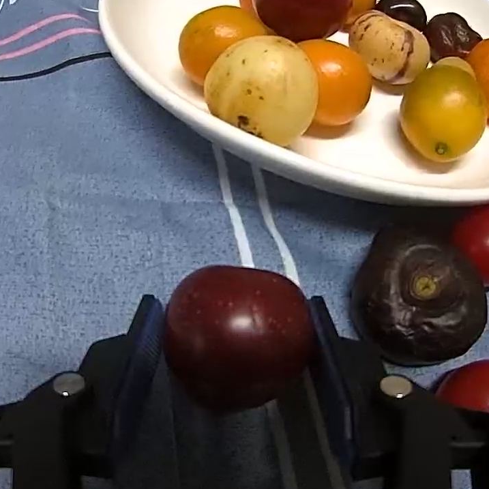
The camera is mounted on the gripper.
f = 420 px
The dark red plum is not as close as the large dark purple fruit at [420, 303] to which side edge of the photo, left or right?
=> right
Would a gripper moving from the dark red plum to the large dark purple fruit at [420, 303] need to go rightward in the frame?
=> yes
